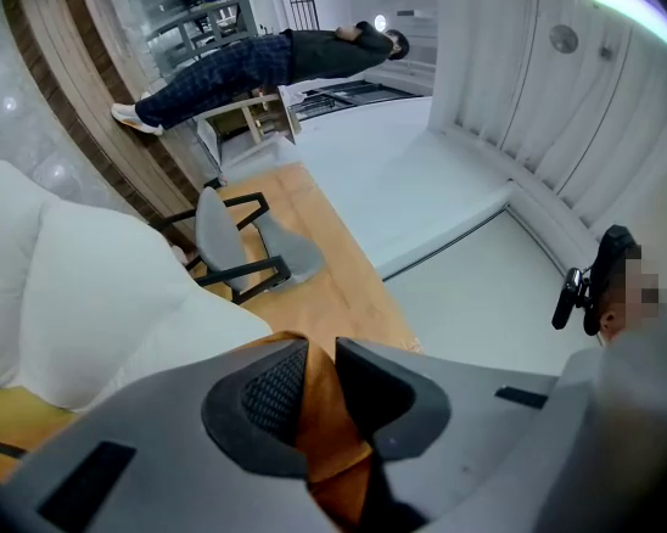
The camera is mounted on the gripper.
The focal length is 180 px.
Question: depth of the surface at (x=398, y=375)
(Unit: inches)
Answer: 2.6 in.

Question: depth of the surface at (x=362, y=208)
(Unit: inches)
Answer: 47.4 in.

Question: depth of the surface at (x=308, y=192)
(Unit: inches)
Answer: 48.1 in.

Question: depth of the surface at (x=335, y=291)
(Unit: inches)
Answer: 35.4 in.

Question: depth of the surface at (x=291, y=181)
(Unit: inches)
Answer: 50.5 in.

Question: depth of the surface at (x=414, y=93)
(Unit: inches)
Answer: 125.7 in.

